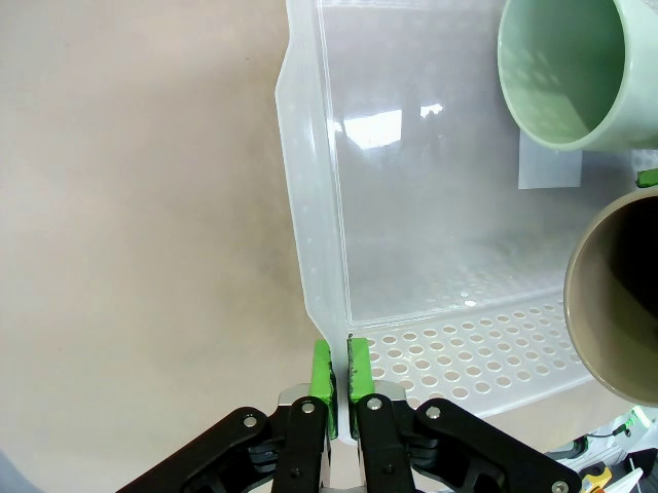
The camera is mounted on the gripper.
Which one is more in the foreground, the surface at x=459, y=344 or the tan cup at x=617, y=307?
tan cup at x=617, y=307
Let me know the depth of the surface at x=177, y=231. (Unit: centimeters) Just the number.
18.0
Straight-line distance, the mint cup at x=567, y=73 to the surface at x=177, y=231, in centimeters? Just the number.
22.2
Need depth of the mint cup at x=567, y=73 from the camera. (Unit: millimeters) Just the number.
152
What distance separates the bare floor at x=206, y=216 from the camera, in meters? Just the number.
0.179
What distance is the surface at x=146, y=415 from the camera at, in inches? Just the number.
8.8
